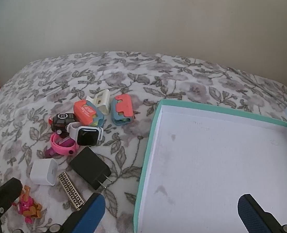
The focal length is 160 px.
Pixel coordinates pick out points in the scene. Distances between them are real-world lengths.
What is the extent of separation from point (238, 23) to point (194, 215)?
56.7cm

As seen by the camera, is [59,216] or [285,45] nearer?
[59,216]

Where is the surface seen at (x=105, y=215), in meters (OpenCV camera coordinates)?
(-0.057, 0.129, 0.182)

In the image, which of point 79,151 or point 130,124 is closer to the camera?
point 79,151

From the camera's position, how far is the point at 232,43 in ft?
1.490

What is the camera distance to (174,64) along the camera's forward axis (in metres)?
0.473

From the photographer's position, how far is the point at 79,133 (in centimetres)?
24.6

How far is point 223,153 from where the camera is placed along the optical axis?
0.769 feet

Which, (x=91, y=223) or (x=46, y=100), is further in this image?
(x=46, y=100)

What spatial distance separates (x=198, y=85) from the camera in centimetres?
37.0

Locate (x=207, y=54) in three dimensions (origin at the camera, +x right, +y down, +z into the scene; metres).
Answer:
(0.215, -0.231, 0.513)

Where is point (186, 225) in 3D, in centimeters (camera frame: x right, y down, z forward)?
(5.1, 13.6, 16.1)

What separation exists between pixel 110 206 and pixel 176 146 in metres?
0.138

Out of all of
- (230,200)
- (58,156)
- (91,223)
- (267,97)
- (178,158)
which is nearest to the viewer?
(91,223)

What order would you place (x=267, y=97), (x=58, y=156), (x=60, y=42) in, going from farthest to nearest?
(x=60, y=42)
(x=267, y=97)
(x=58, y=156)

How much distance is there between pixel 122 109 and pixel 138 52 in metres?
0.344

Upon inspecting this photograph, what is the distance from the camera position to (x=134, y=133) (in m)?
0.282

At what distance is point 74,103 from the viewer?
289mm

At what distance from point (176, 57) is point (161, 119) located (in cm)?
31.2

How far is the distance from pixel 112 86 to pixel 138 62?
0.465 feet

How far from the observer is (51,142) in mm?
248

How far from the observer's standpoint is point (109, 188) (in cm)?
21.2

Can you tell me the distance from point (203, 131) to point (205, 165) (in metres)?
0.069
